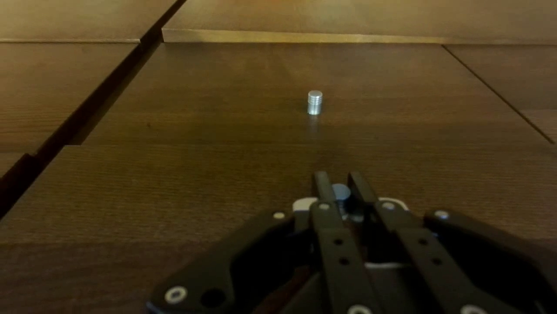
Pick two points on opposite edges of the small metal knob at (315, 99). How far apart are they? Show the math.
Physical size ~ 2.0 cm
Endpoints: (315, 90), (315, 114)
Apparent size = 114 - 90 = 24 px
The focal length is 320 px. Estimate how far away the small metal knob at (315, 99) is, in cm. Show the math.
Depth = focal length * physical size / apparent size = 320 * 2.0 / 24 = 26.7 cm
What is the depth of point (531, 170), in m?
0.214
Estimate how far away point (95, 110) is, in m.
0.295
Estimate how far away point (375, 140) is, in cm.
24.1
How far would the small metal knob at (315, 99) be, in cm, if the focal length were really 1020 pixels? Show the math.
Depth = focal length * physical size / apparent size = 1020 * 2.0 / 24 = 85.0 cm
